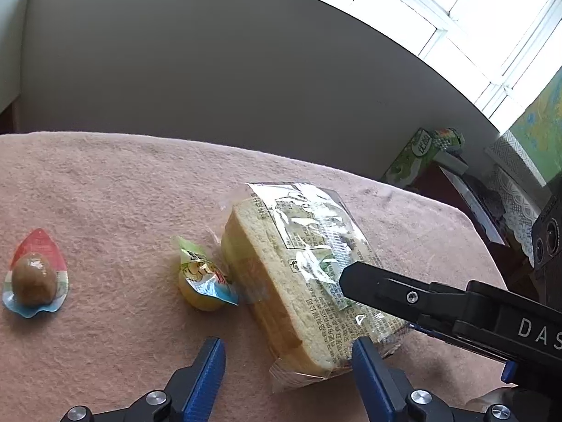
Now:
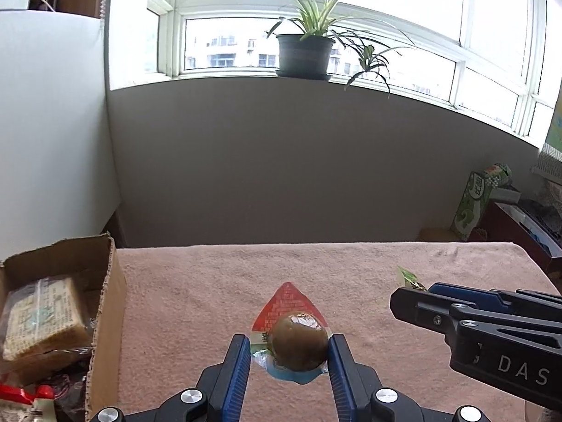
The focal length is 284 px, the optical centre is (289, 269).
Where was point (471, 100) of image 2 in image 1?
[439, 68]
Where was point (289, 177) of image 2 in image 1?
[207, 80]
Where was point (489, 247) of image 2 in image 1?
[431, 204]
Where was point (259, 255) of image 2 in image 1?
[103, 145]
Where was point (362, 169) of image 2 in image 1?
[296, 88]
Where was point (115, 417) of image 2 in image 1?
on the gripper
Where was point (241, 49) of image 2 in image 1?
out of view
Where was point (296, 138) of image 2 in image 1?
[226, 38]
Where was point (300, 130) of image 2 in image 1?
[234, 30]
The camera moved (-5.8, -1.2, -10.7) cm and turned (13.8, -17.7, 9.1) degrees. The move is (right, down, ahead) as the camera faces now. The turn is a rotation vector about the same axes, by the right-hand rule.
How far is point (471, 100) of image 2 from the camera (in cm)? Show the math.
Same point in image 1: (439, 68)
Lens distortion: too large to triangulate
Depth by eye ≈ 129.7 cm
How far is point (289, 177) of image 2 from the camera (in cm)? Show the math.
Same point in image 1: (207, 80)
Lens distortion: too large to triangulate
Depth by eye ≈ 73.5 cm
